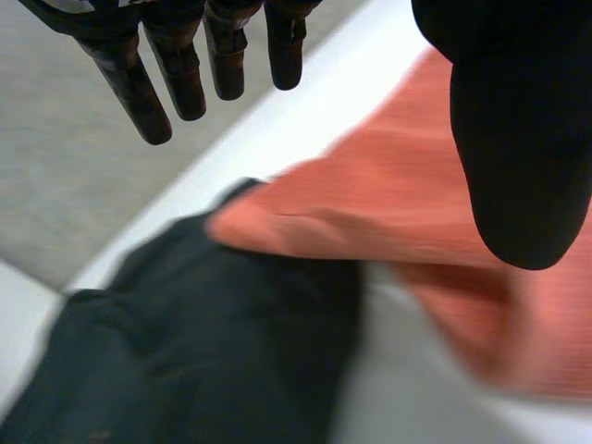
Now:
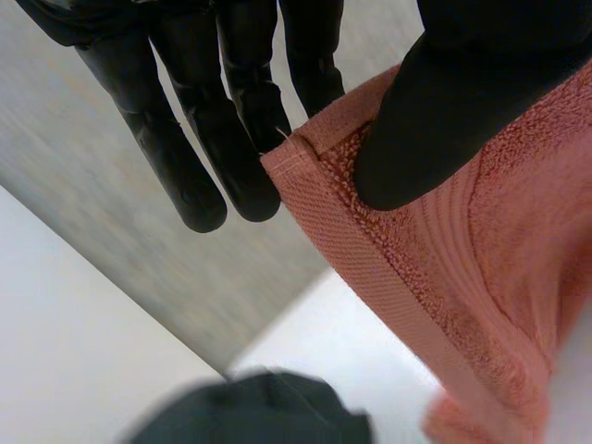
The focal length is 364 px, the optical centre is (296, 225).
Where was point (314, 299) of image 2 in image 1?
[165, 203]
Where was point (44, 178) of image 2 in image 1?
out of view
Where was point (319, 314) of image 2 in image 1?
[166, 216]
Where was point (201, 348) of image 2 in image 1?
[27, 264]
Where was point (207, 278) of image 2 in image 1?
[26, 179]
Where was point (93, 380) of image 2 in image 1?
out of view
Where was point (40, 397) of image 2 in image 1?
out of view
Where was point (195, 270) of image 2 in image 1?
[7, 168]
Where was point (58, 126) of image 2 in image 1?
out of view
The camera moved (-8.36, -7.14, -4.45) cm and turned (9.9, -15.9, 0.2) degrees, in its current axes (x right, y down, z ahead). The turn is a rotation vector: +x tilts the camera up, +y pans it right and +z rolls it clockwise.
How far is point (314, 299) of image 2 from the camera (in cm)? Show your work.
In image 1: (165, 203)
Lens distortion: small
Corrected for the turn = (165, 203) rotated by (-9.9, 15.9, -0.2) degrees = (271, 266)
Disparity in x = 271 - 314 = -43 px
Pixels from centre = 271 - 296 = -25 px
Depth = (focal length · move right - pixels from centre · move ahead) / disparity = (364 · (-8.36) - (-25) · (-4.45)) / (-43) = (-3043.04 - 111.25) / (-43) = -3154.29 / (-43) = 73.4 cm
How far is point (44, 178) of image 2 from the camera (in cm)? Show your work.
In image 1: out of view, so can't triangulate
Depth by eye ≈ 65.3 cm
